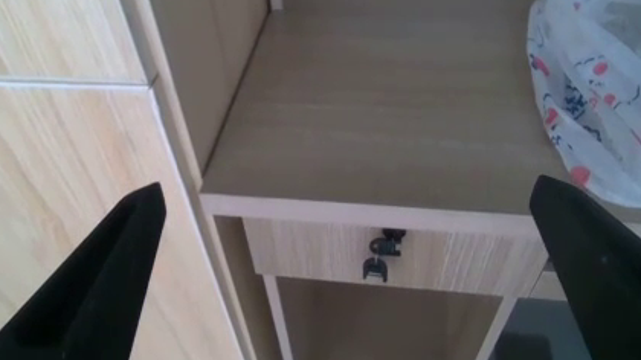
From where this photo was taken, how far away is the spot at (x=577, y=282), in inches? Approximately 4.5 in
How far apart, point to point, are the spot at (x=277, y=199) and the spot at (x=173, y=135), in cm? Approximately 10.0 cm
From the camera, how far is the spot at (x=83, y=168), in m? Approximately 0.422 m
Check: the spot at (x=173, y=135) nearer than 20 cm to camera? No
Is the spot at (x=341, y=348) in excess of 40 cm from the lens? Yes
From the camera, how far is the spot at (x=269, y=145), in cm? Approximately 47.2 cm
